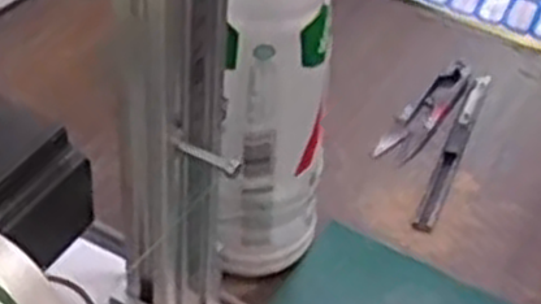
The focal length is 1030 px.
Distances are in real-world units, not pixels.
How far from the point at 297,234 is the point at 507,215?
0.420ft

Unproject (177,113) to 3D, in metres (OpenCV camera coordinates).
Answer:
(-0.032, -0.013, 0.358)

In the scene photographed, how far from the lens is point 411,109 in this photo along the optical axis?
0.612 metres

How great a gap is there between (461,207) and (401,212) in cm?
3.4

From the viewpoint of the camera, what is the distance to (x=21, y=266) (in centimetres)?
23.9

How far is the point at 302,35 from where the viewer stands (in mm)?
421

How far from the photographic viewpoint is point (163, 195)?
1.239 feet

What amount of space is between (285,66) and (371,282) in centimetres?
14.0

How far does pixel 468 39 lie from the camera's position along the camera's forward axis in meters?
0.673

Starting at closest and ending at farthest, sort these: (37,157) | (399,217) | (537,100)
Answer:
(37,157), (399,217), (537,100)

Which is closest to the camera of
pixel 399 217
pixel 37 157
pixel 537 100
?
pixel 37 157

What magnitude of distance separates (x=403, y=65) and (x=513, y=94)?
70 mm

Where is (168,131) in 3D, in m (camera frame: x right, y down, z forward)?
(-0.035, -0.007, 0.359)

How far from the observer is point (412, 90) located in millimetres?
629

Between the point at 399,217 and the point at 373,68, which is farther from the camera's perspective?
the point at 373,68

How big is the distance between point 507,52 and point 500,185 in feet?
0.423

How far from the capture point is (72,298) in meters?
0.455

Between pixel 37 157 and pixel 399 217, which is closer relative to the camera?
pixel 37 157

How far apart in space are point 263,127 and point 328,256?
10.7cm

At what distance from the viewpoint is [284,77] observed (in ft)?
1.416

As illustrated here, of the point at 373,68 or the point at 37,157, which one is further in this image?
the point at 373,68

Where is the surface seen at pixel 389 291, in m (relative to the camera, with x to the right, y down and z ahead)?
(0.060, 0.070, 0.512)

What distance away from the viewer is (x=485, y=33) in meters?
0.678
